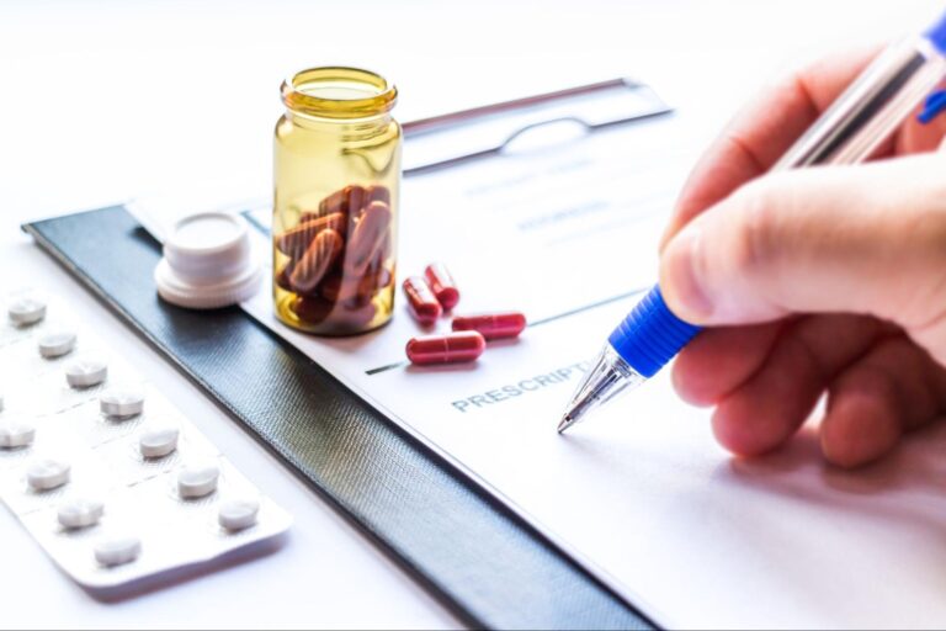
Query: Camera distance of the amber glass pill bottle located at column 336, row 201?
Options: 75.7 centimetres | 48.7 centimetres
Result: 48.7 centimetres
Query: What is the true length of the amber glass pill bottle located at column 336, row 201, not its size in pixels?
Options: 3.0 centimetres | 6.3 centimetres
Result: 6.3 centimetres
Query: Could you tell me the width of the amber glass pill bottle located at column 336, row 201?
Options: 1.6 centimetres | 2.9 centimetres
Result: 2.9 centimetres
Query: Find the distance between the blue pen grip located at column 650, row 334 and the camera.
Options: 65.6 centimetres | 44.2 centimetres
Result: 44.2 centimetres
Query: gripper aperture needed for the white bottle cap located at column 208, row 263?
Options: 1.2 centimetres | 2.6 centimetres | 12.4 centimetres | 5.7 centimetres
Result: 2.6 centimetres
